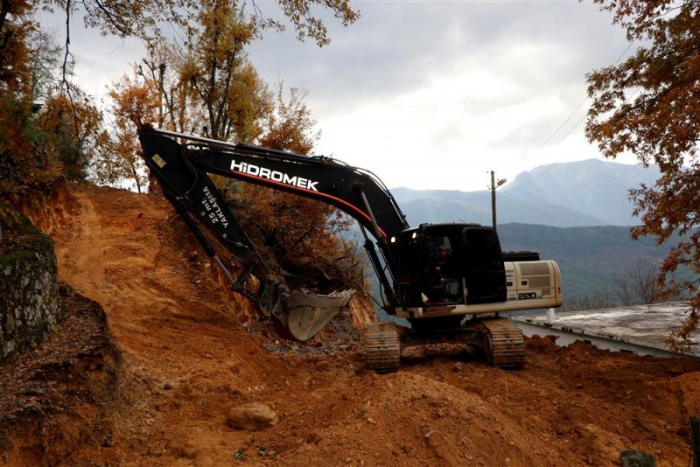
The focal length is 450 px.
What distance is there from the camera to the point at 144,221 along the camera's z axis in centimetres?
1277

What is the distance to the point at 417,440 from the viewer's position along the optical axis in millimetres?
4465

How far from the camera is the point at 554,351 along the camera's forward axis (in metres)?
9.55

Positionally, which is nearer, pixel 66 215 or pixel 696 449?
pixel 696 449

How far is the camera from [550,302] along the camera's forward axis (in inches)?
344

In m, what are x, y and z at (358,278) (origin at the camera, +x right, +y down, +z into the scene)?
(0.30, 1.63, 16.36)

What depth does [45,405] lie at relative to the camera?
12.7 ft

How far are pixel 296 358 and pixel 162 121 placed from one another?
18.9 m

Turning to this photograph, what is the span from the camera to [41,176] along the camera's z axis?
1109cm

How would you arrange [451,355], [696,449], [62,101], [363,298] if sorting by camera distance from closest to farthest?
[696,449] < [62,101] < [451,355] < [363,298]

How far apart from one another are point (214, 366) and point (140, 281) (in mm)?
3635

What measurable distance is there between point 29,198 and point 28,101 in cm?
278

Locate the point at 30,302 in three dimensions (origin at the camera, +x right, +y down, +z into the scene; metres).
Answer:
(-3.37, 0.72, 4.77)

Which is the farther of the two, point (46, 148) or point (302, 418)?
point (46, 148)

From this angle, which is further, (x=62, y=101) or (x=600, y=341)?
(x=600, y=341)

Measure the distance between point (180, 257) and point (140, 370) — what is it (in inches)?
205

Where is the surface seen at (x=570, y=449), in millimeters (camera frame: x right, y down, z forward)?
(2341, 2295, 4797)

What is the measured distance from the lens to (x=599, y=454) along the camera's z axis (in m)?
4.60

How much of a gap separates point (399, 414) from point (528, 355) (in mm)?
5565

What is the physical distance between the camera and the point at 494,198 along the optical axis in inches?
866

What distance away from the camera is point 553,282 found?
881cm

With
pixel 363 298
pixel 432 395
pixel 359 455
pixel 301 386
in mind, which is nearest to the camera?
pixel 359 455

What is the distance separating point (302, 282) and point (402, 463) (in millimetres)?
10468
